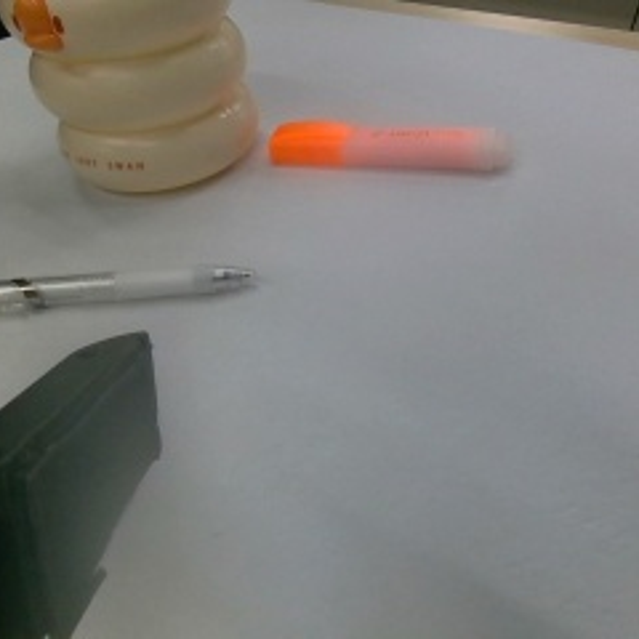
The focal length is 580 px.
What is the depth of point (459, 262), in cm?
23.0
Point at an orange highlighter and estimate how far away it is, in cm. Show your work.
Location: (320, 142)
Endpoints: (270, 141), (509, 149)
Size in the image = sqrt((509 - 270)^2 + (149 - 141)^2) = 239 px
True size: about 11.9 cm
Distance from the camera = focal length * true size / size in the image = 580 * 11.9 / 239 = 28.9 cm
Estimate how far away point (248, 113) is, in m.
0.299
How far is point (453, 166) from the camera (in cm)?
27.7
